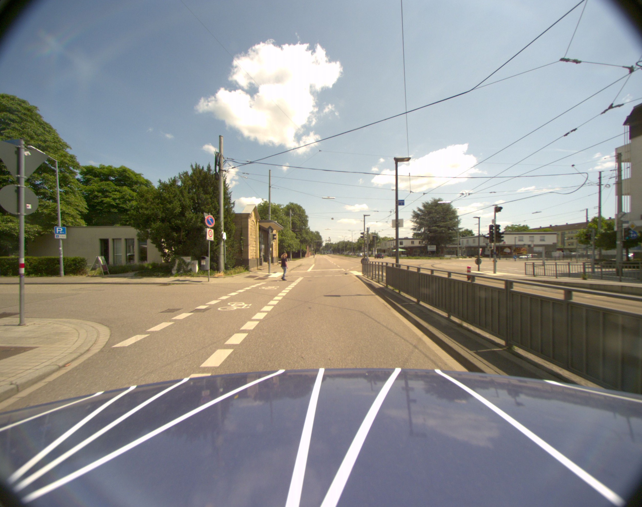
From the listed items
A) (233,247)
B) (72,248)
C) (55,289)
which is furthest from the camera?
(72,248)

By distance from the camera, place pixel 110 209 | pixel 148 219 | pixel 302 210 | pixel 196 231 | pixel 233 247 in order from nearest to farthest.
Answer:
pixel 148 219 → pixel 196 231 → pixel 233 247 → pixel 110 209 → pixel 302 210

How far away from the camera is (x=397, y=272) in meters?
7.49

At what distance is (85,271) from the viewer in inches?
527

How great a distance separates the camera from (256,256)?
1920 centimetres

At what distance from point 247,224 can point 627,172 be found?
3038 cm

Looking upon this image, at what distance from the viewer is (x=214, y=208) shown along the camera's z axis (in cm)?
1390

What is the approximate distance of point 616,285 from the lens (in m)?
8.75

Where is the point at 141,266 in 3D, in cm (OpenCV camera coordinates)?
(-1293, 75, 1608)

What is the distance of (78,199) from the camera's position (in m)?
20.9

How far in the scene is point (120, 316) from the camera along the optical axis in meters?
5.89

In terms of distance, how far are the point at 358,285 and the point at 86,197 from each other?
32707 millimetres

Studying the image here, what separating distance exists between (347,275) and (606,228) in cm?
2816

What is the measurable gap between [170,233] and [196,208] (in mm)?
2336

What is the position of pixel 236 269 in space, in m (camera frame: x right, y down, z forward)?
(-6.26, 1.01, 16.47)

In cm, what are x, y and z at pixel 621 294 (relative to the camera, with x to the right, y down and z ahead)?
(941, 122, 708)

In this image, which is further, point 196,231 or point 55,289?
point 196,231

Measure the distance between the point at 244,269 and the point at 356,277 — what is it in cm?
967

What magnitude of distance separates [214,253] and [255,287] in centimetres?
533

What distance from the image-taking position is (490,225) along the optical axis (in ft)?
55.4

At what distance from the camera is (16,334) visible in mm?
4458

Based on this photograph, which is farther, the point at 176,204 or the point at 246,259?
the point at 246,259

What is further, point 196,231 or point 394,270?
point 196,231
